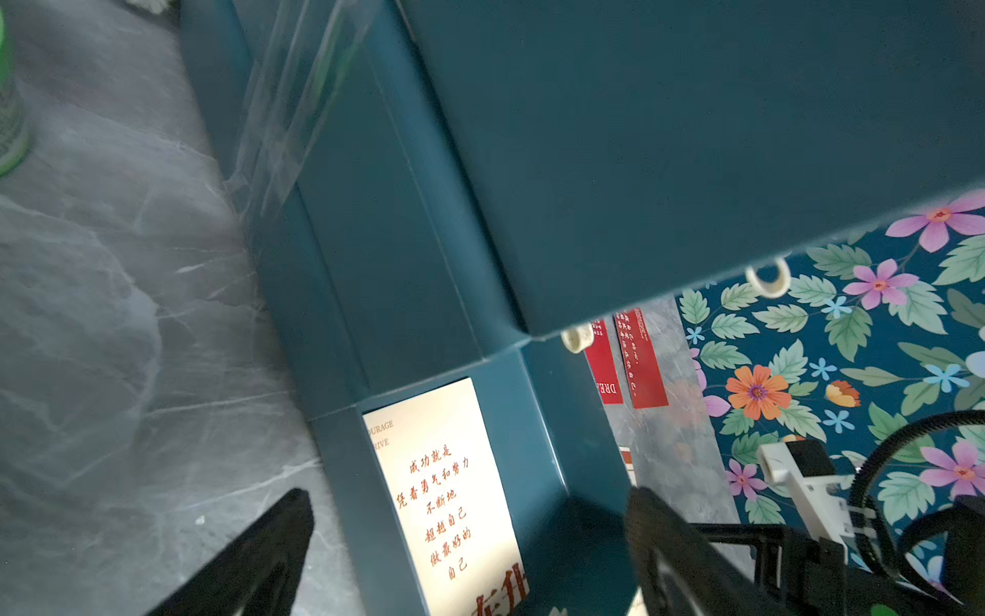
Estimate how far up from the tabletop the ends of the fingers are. 4.7 inches
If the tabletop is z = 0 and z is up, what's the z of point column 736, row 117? 7.9 inches
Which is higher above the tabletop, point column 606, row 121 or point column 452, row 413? Point column 606, row 121
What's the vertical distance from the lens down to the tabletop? 7.9 inches
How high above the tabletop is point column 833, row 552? 5.8 inches
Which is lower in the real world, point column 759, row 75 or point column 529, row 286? Point column 529, row 286
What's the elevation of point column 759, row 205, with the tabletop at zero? 7.8 inches
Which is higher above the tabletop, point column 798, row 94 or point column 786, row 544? Point column 798, row 94
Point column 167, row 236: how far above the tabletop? 0.0 inches
